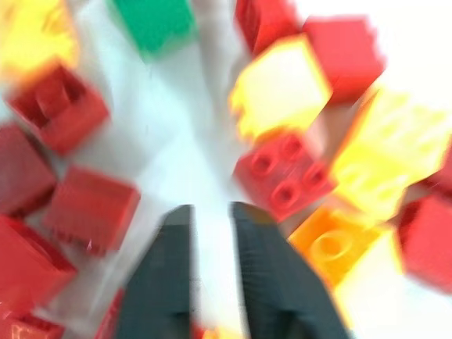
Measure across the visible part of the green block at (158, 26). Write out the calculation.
Physical size ≈ 3.2 cm
Edge pixels: (126, 26), (194, 26)
Size in the image = 194 - 126 = 68 px
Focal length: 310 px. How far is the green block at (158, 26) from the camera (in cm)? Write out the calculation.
Distance = focal length * physical size / size in the image = 310 * 3.2 / 68 = 14.6 cm
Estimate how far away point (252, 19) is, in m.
0.143
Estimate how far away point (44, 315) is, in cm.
12.9
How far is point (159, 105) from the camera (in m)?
0.156
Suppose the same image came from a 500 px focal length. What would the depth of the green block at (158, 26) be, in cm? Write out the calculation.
Distance = focal length * physical size / size in the image = 500 * 3.2 / 68 = 23.5 cm
